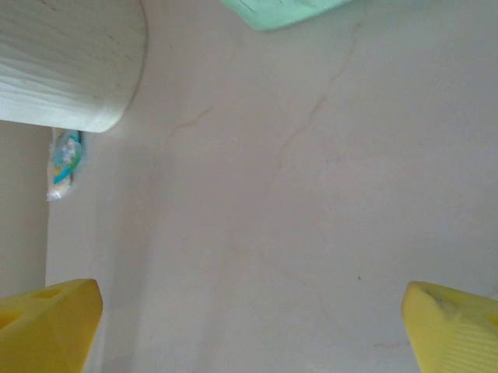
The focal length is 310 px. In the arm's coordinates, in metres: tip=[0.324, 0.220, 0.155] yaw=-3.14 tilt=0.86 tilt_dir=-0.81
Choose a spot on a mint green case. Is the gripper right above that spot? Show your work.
Mint green case: pixel (265, 15)
Where the gripper would land: (385, 256)
Gap right in the image ~ -0.078 m
Gap up in the image ~ 0.193 m
Image right, in the arm's axes = (cos(yaw), sin(yaw)) = (cos(-3.14), sin(-3.14)) = (-1.000, -0.002)
Image up, in the arm's axes = (-sin(yaw), cos(yaw)) = (0.002, -1.000)
Move = gap right * image right + gap up * image up = -0.078 * (-1.000, -0.002) + 0.193 * (0.002, -1.000) = (0.078, -0.193) m
Target = tip + move = (0.324, 0.220) + (0.078, -0.193) = (0.402, 0.027) m
Distance to move = sqrt(0.078**2 + (-0.193)**2) = 0.208 m
Lined up (within 0.02 m)? 0.208 >= 0.02, so no
